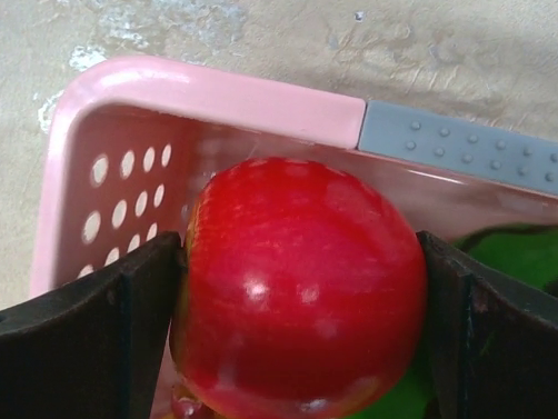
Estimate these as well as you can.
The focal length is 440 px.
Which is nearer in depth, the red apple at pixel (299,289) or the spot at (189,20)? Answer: red apple at pixel (299,289)
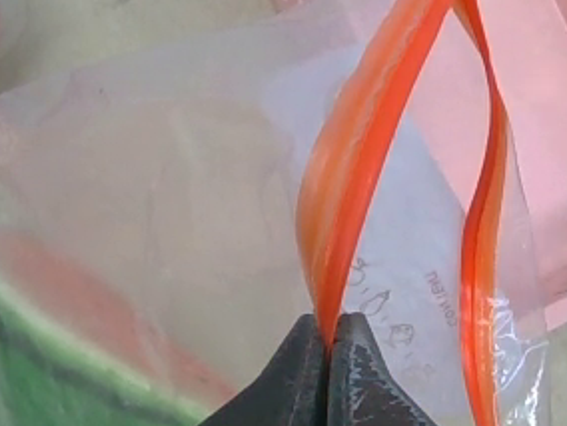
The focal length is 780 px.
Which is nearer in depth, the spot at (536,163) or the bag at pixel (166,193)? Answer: bag at pixel (166,193)
